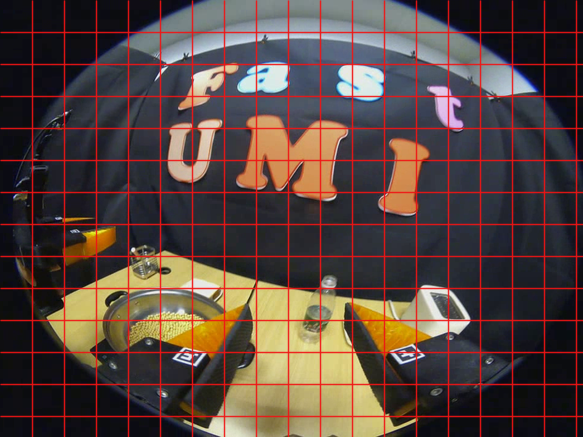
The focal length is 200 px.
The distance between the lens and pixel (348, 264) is 24.2 inches.
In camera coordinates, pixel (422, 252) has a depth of 21.7 inches.
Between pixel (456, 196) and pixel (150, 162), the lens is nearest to pixel (456, 196).
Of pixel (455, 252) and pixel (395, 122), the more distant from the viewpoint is pixel (455, 252).
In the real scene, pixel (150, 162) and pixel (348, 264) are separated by 34.8 inches, point to point.
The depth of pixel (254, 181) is 23.5 inches.
